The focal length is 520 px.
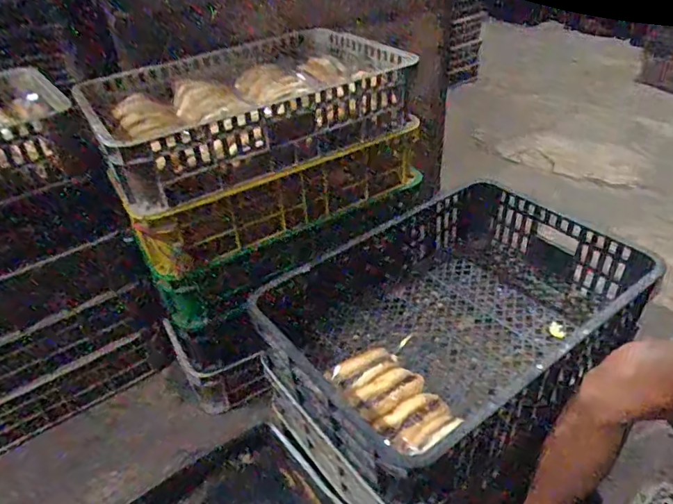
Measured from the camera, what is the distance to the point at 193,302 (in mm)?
1071

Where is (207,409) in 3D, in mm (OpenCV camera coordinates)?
(-299, 367, 1196)

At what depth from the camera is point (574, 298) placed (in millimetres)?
1008

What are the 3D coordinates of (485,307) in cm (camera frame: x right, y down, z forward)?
(29.9, 11.1, 103.4)

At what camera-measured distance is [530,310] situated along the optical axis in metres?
1.00

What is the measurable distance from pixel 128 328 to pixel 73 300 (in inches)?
7.01

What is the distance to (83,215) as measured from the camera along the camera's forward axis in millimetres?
1153

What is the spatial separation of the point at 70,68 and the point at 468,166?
5.723 feet

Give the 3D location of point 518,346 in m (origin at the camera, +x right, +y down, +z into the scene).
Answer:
(0.330, 0.171, 0.937)

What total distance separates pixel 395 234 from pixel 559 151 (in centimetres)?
150.3

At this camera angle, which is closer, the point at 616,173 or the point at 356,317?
the point at 356,317

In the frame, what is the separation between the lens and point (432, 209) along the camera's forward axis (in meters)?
1.15

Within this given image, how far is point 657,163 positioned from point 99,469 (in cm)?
233.7

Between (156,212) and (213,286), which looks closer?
(156,212)

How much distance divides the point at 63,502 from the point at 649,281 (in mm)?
1188

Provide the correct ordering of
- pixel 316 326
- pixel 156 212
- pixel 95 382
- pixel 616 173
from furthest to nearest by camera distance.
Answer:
1. pixel 616 173
2. pixel 95 382
3. pixel 316 326
4. pixel 156 212

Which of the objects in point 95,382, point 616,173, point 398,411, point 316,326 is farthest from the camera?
point 616,173

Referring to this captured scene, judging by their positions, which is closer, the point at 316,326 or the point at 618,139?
the point at 316,326

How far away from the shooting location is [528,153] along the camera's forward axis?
7.603 feet

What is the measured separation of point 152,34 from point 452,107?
1.50 meters

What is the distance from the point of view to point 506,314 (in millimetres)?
1008

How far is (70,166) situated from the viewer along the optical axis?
1041mm

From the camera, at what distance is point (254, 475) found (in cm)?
98.4
